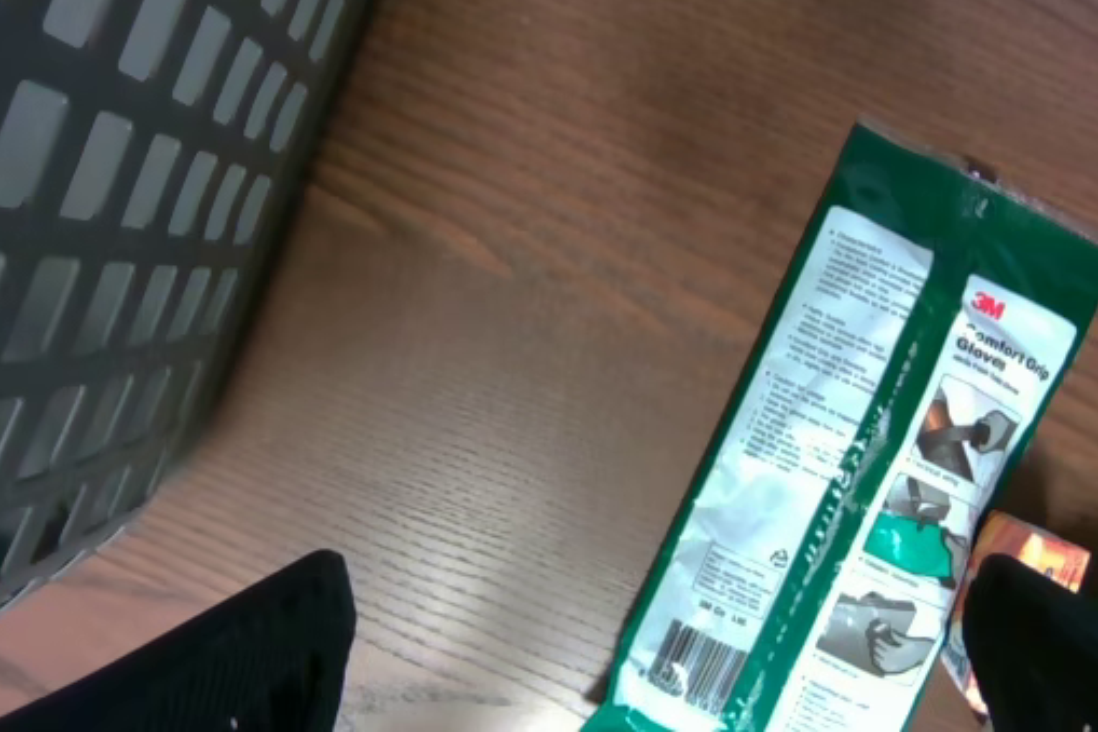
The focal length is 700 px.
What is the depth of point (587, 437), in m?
0.315
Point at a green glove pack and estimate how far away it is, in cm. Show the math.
Position in the image: (943, 286)
Endpoints: (721, 421), (972, 535)
Apparent size = sqrt((972 - 721)^2 + (535 - 421)^2) = 276 px
Actual size: about 12.2 cm
Distance from the camera = focal length * actual size / apparent size = 700 * 12.2 / 276 = 30.9 cm
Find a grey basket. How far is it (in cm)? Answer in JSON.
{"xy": [154, 61], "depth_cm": 16.8}
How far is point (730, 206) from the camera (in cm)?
31.5
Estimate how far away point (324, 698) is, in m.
0.091
